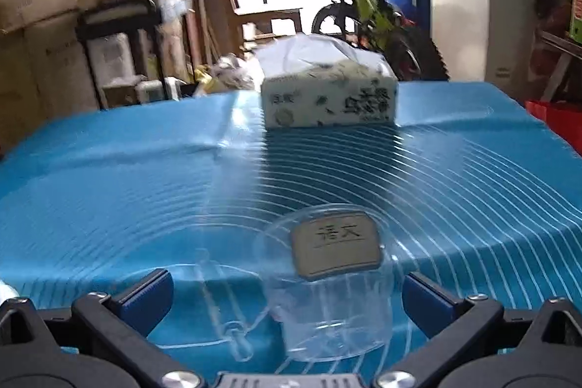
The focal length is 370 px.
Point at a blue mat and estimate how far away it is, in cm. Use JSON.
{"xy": [92, 185], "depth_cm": 30.0}
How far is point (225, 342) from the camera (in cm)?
16.3
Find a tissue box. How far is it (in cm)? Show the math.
Position in the image: (329, 101)
Endpoints: (262, 82), (395, 76)
Span in pixels = sqrt((395 - 262)^2 + (82 - 76)^2) = 133 px
Actual span: about 12.5 cm
Depth = focal length * actual span / span in pixels = 370 * 12.5 / 133 = 34.8 cm
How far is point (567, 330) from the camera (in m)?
0.067
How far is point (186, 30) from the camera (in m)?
1.383
